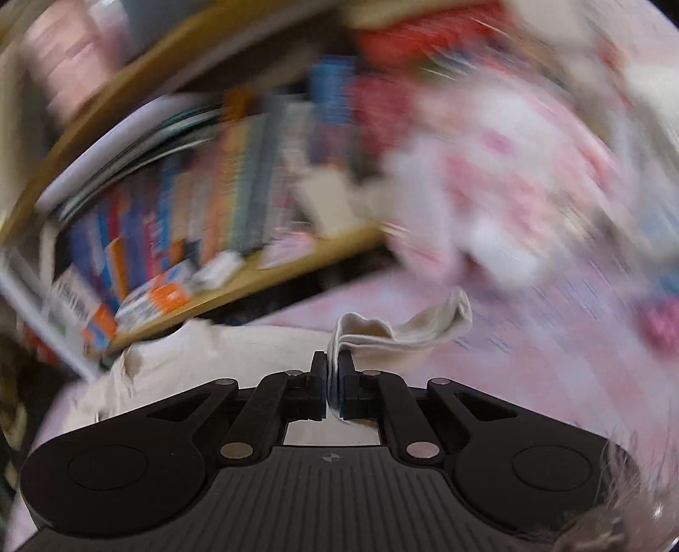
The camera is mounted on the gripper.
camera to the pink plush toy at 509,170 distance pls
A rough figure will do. 8 inches or so.
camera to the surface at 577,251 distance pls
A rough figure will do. 9 inches or so.
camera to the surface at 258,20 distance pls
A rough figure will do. 11 inches or so.
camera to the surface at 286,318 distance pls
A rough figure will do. 14 inches or so.
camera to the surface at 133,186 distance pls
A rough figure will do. 14 inches or so.
